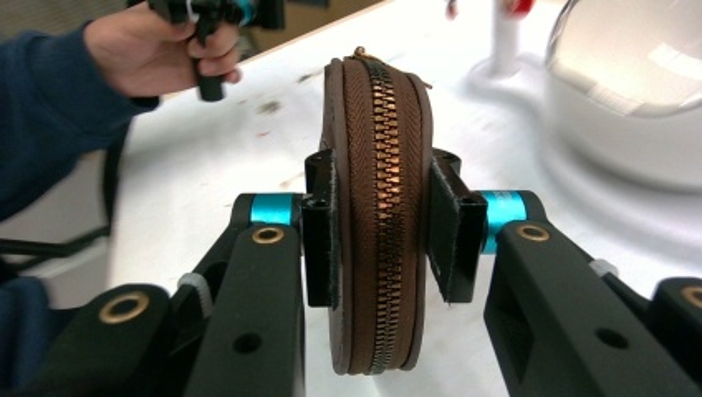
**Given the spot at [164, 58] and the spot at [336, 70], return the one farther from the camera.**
the spot at [164, 58]

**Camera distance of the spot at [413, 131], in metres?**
roughly 0.098 m

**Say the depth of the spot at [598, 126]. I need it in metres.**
roughly 0.159 m

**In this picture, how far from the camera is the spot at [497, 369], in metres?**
roughly 0.149 m

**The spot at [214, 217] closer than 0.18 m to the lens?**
no

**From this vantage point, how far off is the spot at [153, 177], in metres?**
roughly 0.349 m

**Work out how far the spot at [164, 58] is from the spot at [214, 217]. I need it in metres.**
roughly 0.154 m

